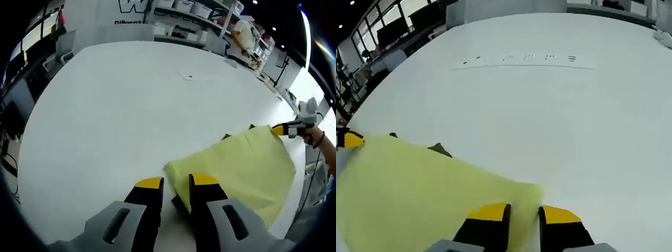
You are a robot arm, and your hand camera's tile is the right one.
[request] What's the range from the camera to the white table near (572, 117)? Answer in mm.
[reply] 171 millimeters.
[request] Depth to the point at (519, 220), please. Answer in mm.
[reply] 106 millimeters.
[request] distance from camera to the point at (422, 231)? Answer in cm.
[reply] 11.1 centimeters.
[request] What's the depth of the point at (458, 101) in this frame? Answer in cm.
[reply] 24.0 centimeters.
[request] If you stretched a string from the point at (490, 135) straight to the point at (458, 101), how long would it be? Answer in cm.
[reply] 9.5 centimeters.
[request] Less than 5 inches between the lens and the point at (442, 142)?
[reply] No.
